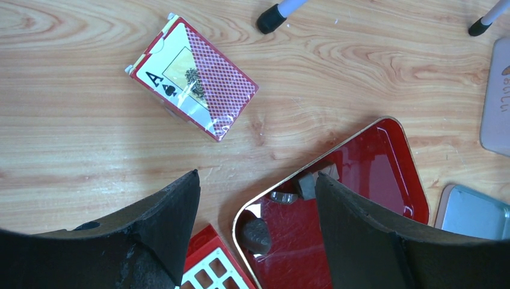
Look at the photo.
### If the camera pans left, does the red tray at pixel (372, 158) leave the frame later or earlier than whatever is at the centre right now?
earlier

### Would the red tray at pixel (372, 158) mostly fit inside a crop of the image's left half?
no

